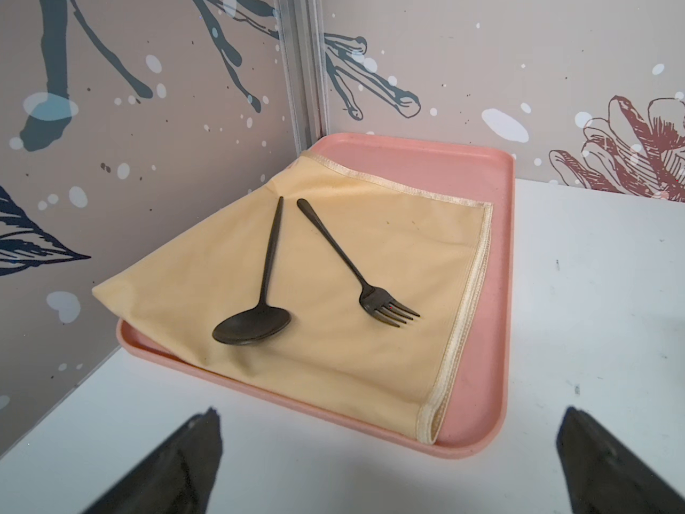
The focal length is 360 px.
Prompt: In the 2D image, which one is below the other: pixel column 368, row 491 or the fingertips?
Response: pixel column 368, row 491

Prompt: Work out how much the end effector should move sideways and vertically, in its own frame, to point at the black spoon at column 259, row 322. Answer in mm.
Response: 90 mm left, 82 mm down

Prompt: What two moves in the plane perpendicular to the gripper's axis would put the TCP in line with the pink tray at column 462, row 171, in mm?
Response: 91 mm right, 62 mm down

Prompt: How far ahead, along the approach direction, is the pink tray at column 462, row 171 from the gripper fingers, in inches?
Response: 14.6 in

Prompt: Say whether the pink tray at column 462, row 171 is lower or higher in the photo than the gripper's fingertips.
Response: higher

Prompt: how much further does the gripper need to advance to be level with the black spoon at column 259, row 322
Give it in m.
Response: 0.131 m

